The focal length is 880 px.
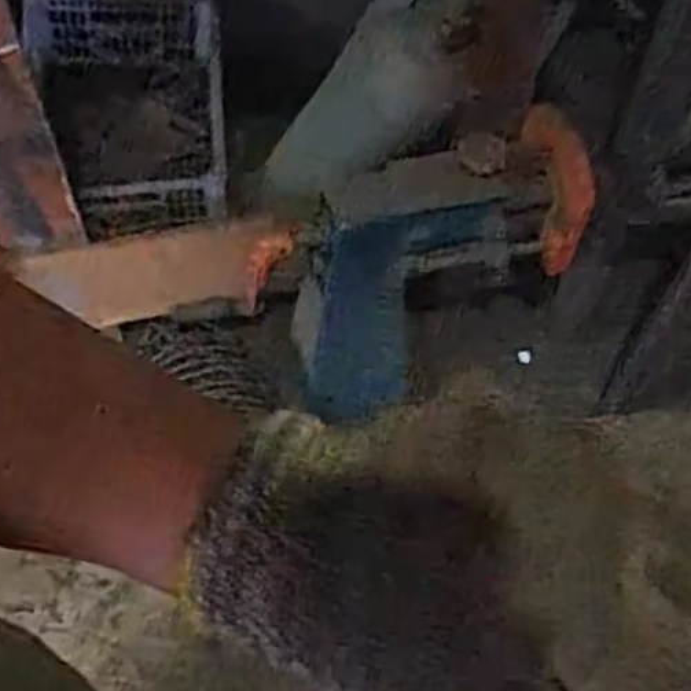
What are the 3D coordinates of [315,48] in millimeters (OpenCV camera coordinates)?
(-49, -489, 1467)

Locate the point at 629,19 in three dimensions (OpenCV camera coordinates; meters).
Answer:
(0.374, -0.428, 1.154)

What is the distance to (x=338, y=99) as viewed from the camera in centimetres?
130.8

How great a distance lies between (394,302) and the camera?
125.1 centimetres

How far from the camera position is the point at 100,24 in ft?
4.97

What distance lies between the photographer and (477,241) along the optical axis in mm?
1179

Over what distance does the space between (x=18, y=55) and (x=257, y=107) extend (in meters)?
0.64

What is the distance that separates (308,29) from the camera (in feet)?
4.76

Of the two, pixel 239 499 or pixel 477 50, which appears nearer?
pixel 239 499

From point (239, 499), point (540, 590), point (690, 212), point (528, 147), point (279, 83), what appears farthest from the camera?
point (279, 83)

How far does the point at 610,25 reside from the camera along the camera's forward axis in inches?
46.04

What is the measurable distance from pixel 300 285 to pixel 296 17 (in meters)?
0.50

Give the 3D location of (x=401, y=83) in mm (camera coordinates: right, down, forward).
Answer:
(82, -378, 1278)

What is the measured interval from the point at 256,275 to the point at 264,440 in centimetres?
99.4

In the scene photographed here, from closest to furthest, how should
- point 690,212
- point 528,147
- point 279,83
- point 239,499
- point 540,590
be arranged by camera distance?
point 540,590 → point 239,499 → point 528,147 → point 690,212 → point 279,83

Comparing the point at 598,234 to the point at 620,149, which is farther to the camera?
the point at 598,234

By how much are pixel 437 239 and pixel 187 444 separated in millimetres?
939

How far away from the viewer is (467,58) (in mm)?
1233

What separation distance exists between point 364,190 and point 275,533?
95.4cm

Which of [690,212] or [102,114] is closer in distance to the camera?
[690,212]

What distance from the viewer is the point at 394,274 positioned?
1.22 metres

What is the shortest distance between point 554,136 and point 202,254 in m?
0.52

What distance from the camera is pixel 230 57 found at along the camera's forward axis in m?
1.54
